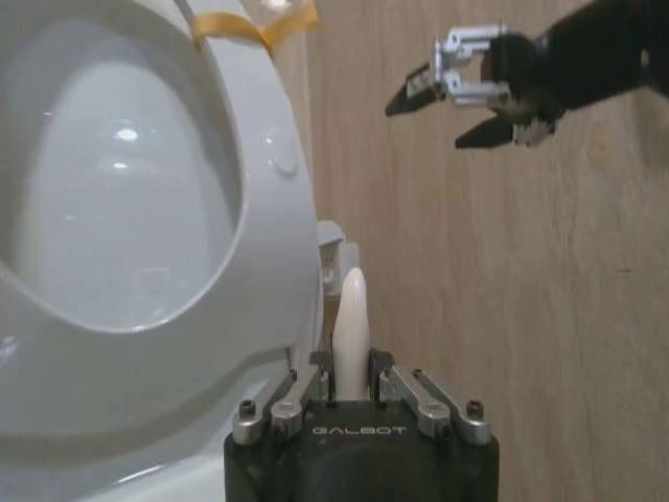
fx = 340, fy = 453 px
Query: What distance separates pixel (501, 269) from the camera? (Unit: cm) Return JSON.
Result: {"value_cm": 52.5}
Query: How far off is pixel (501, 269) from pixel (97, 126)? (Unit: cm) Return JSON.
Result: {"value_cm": 54.8}
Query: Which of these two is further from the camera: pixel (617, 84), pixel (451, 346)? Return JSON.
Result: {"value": "pixel (451, 346)"}
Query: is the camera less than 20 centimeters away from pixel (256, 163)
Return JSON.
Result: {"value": false}
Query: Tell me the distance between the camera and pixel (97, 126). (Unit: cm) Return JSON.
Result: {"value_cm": 35.4}
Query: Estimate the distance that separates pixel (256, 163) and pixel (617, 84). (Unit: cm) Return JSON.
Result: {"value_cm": 30.0}
